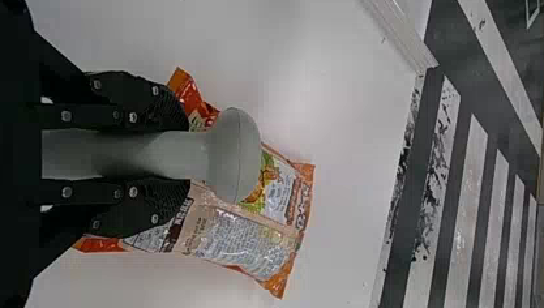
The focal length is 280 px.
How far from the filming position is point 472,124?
2.883 m

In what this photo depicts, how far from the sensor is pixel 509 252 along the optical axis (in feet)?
12.090

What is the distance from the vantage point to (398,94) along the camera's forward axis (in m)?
0.572

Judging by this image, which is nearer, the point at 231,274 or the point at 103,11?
the point at 103,11

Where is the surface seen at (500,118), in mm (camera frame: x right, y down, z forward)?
(2877, -453, 3471)

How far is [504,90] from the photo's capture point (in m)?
3.581

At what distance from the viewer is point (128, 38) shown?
27.3 cm

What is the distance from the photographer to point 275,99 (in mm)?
386

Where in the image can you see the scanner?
(226,154)

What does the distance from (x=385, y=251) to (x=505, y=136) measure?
2.992 metres

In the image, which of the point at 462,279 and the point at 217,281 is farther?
the point at 462,279

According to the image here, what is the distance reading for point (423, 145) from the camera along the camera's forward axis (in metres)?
2.218

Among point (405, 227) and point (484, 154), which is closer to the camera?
point (405, 227)

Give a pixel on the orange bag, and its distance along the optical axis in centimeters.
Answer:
(245,238), 27.7 centimeters

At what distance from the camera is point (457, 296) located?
8.615ft

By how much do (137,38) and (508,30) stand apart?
4.962 metres

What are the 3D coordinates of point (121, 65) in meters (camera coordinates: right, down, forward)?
(-0.141, -0.083, 0.268)

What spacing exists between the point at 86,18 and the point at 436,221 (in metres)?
2.703

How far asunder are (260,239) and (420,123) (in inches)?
89.05
